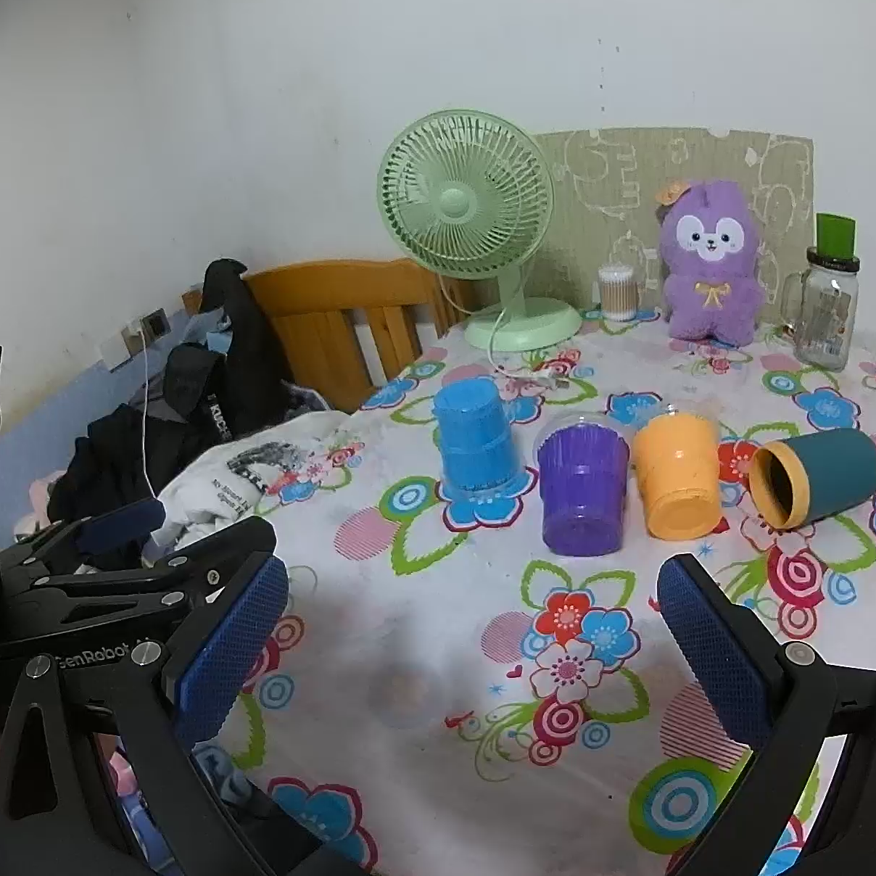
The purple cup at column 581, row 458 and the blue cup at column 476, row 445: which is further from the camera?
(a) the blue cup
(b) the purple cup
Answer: a
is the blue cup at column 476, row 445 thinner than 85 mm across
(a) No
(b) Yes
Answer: b
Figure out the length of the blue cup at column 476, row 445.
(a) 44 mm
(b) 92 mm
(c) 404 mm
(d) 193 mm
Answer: b
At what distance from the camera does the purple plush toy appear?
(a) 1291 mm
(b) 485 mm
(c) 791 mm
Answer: b
